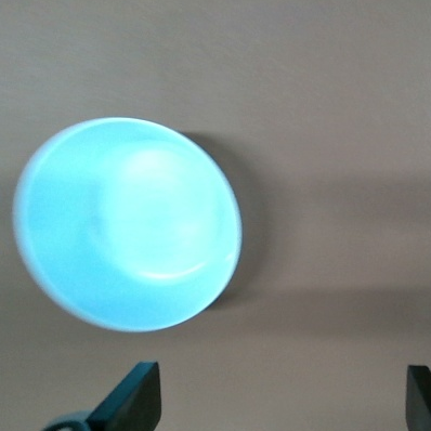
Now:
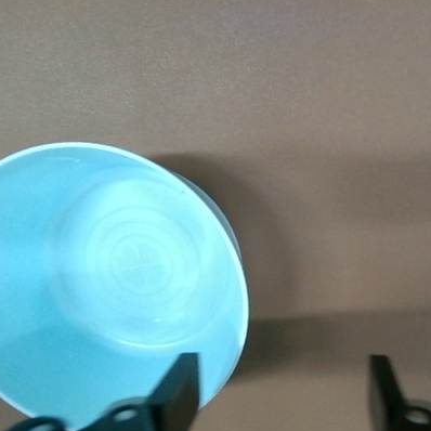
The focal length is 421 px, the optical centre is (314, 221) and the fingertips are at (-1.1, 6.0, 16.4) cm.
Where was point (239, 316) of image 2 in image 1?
[227, 262]
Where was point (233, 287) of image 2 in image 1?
[224, 234]
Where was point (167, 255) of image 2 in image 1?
[178, 208]
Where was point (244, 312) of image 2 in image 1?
[232, 260]
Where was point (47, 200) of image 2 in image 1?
[96, 160]
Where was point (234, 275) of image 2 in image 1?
[226, 225]
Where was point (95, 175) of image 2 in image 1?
[133, 144]
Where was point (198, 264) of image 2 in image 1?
[201, 217]
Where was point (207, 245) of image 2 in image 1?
[209, 202]
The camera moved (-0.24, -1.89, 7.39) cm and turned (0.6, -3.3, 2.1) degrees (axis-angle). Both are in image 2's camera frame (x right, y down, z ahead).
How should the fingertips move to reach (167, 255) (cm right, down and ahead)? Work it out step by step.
In image 1: (178, 208)
Lens distortion: small
Corrected for the turn = (178, 208) rotated by (-0.6, 3.3, -2.1) degrees = (204, 217)
Parallax in y = 217 - 255 = -38 px
Pixels from centre = 217 - 221 = -4 px
Depth = (focal length * move down - pixels from centre * move ahead) / parallax = (421 * (-1.89) - (-4) * 7.39) / (-38) = (-795.69 - (-29.56)) / (-38) = -766.13 / (-38) = 20.2 cm
Right of the camera = (x - centre x) * depth / focal length = (167 - 314) * 20.2 / 421 = -7.1 cm
Down from the camera = (y - centre y) * depth / focal length = (255 - 221) * 20.2 / 421 = 1.6 cm
From the fingertips = (right, down, depth) - fingertips = (-7.1, 1.6, 20.2) - (-1.1, 6.0, 16.4) = (-6.0, -4.4, 3.8) cm
Is that point where the fingertips would close? no
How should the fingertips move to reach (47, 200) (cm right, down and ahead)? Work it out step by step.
In image 1: (96, 160)
Lens distortion: small
Corrected for the turn = (96, 160) rotated by (-0.6, 3.3, -2.1) degrees = (124, 173)
Parallax in x = 124 - 47 = 77 px
Pixels from centre = 124 - 314 = -190 px
Depth = (focal length * move right - pixels from centre * move ahead) / parallax = (421 * (-0.24) - (-190) * 7.39) / 77 = (-101.04 - (-1404.1)) / 77 = 1303.06 / 77 = 16.9 cm
Right of the camera ≈ -10.9 cm
Down from the camera ≈ -0.8 cm
From the fingertips = (right, down, depth) - fingertips = (-10.9, -0.8, 16.9) - (-1.1, 6.0, 16.4) = (-9.8, -6.8, 0.5) cm
Is that point where the fingertips would close? no
